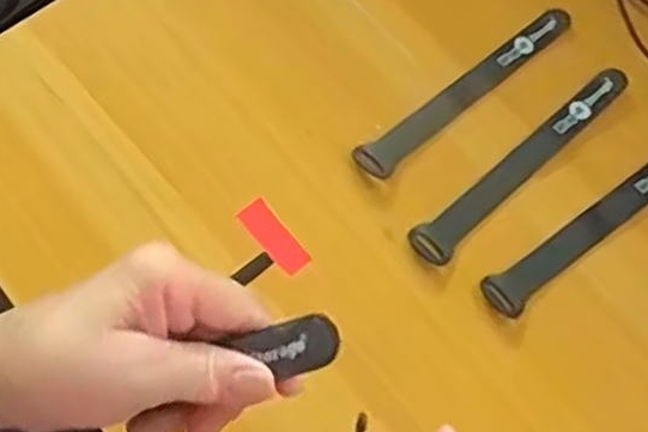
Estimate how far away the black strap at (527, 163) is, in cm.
49.0
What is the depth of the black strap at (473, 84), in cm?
51.3
